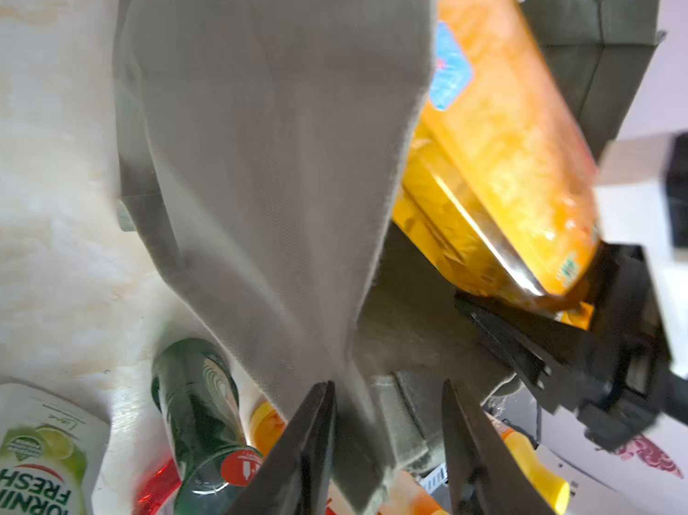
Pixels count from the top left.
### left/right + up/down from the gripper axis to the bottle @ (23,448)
8.6 inches to the left, 4.3 inches down.

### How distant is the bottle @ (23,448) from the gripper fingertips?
9.8 inches.

